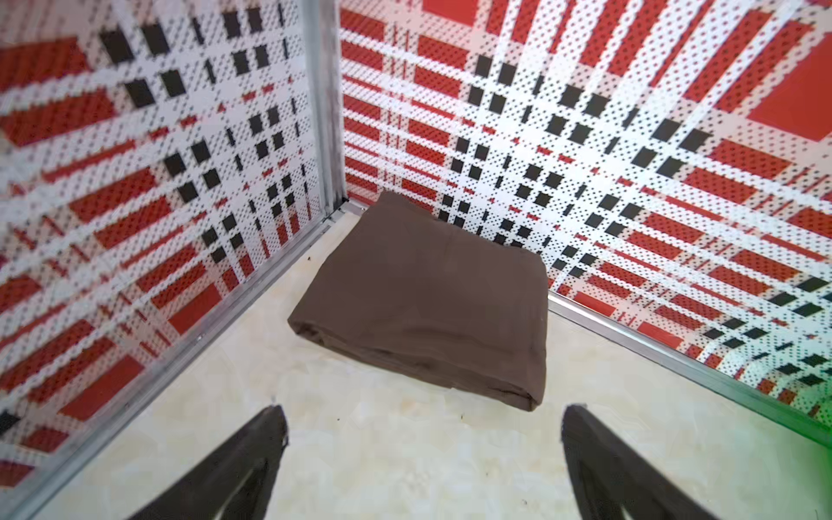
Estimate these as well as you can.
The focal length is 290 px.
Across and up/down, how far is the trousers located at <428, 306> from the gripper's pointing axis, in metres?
0.011 to the right and 0.149 down
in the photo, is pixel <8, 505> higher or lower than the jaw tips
lower
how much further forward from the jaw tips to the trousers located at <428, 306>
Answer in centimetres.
26.7
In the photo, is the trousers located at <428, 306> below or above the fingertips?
above
